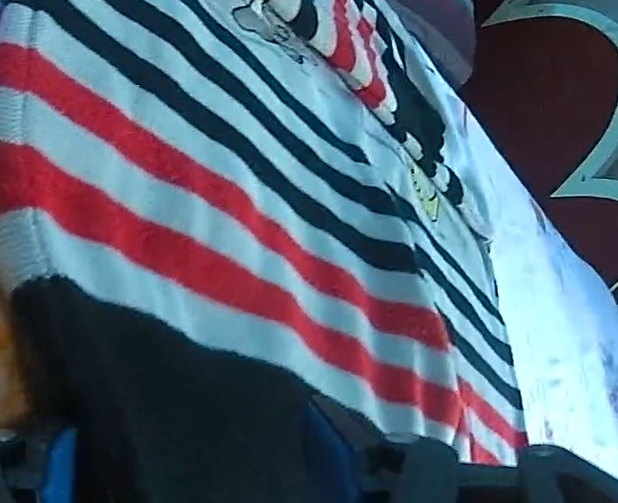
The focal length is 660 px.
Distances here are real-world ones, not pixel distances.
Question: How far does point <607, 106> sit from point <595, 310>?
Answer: 0.85 m

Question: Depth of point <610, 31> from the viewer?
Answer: 1.62 m

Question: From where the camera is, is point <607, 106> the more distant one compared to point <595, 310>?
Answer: Yes

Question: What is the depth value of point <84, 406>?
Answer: 0.11 m

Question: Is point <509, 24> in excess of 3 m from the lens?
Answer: No

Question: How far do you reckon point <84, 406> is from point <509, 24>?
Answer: 2.01 m

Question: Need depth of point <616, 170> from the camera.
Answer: 1.53 m

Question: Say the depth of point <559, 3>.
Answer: 1.85 m

